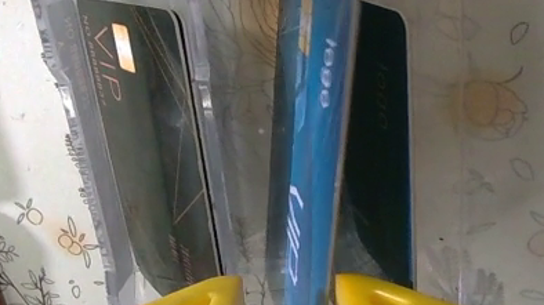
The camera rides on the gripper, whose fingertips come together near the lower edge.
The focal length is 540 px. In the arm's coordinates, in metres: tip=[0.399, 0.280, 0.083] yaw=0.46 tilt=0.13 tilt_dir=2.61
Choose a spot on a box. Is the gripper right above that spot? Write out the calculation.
Box: at (529, 37)
Going straight down, the gripper lands at: (301, 141)
Error right in the image ~ 0.059 m
Error up in the image ~ 0.031 m
Image right, in the arm's axes = (cos(yaw), sin(yaw)) = (cos(0.46), sin(0.46)) = (0.896, 0.444)
Image up, in the arm's axes = (-sin(yaw), cos(yaw)) = (-0.444, 0.896)
Move = error right * image right + error up * image up = 0.059 * (0.896, 0.444) + 0.031 * (-0.444, 0.896) = (0.039, 0.054) m
New position = tip + move = (0.399, 0.280) + (0.039, 0.054) = (0.438, 0.334) m
Length of the move = sqrt(0.039**2 + 0.054**2) = 0.067 m
Lined up (within 0.02 m)? 0.067 >= 0.02, so no
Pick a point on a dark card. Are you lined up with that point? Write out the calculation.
Dark card: at (147, 137)
Going straight down, the gripper lands at: (301, 141)
Error right in the image ~ -0.035 m
Error up in the image ~ 0.014 m
Image right, in the arm's axes = (cos(yaw), sin(yaw)) = (cos(0.46), sin(0.46)) = (0.896, 0.444)
Image up, in the arm's axes = (-sin(yaw), cos(yaw)) = (-0.444, 0.896)
Move = error right * image right + error up * image up = -0.035 * (0.896, 0.444) + 0.014 * (-0.444, 0.896) = (-0.038, -0.003) m
New position = tip + move = (0.399, 0.280) + (-0.038, -0.003) = (0.361, 0.277) m
Length of the move = sqrt((-0.038)**2 + (-0.003)**2) = 0.038 m
Lined up (within 0.02 m)? 0.038 >= 0.02, so no
